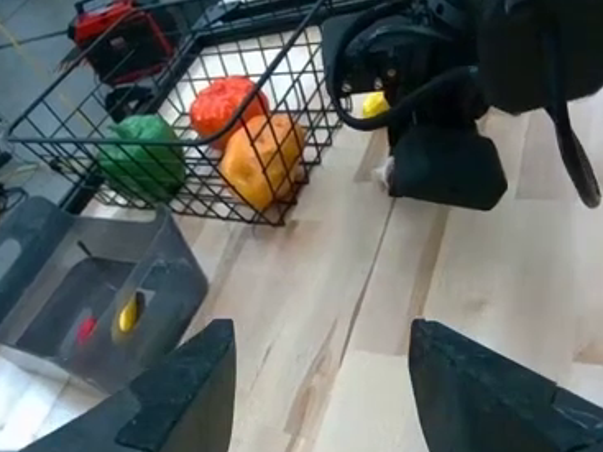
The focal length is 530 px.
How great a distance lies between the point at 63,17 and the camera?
11.849 feet

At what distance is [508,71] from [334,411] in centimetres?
21.3

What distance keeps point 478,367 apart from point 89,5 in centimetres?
356.7

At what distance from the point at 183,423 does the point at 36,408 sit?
41.9 cm

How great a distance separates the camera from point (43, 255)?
0.496 metres

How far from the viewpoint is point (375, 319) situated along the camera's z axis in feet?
1.179

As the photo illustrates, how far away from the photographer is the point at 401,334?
34.5 cm

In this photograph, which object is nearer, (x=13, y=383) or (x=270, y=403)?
(x=270, y=403)

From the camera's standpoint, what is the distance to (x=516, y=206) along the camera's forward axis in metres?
0.382

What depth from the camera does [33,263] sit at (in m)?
0.490

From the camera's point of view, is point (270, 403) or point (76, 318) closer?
point (270, 403)

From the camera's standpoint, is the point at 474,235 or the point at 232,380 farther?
the point at 474,235

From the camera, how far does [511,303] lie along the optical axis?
33.3cm

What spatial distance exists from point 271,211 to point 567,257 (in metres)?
0.238

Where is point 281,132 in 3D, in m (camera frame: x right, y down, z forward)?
(-0.017, -0.079, 0.455)

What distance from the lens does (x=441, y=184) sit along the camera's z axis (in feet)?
0.990

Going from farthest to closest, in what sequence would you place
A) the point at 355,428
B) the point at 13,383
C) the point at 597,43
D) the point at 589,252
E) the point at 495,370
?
the point at 13,383 > the point at 589,252 > the point at 355,428 > the point at 597,43 > the point at 495,370

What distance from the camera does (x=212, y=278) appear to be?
17.47 inches

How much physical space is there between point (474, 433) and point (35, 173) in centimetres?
287.3

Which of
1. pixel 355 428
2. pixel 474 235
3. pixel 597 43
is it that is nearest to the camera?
pixel 597 43

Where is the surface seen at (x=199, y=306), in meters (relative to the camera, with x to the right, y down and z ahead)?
(-0.083, 0.066, 0.427)

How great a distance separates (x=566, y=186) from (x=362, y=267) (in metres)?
0.151

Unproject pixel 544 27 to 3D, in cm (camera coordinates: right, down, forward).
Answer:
(9.9, -8.1, 22.5)
